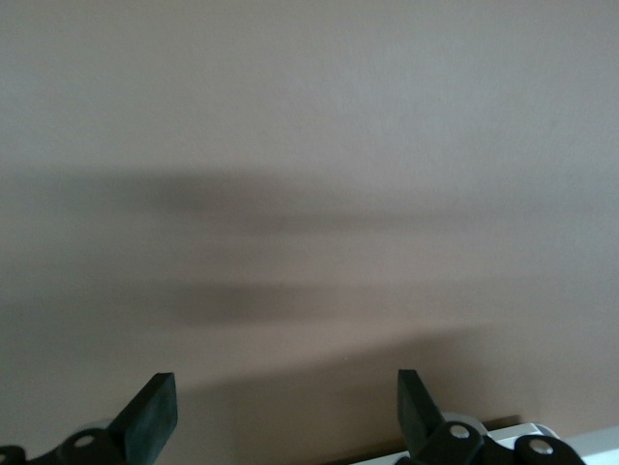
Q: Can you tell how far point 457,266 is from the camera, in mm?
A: 298 millimetres
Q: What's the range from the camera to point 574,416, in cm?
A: 33.9 centimetres
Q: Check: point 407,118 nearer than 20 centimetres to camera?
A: no
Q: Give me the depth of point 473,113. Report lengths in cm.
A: 27.2 centimetres
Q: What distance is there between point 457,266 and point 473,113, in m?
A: 0.117 metres
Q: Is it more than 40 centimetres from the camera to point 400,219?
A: no
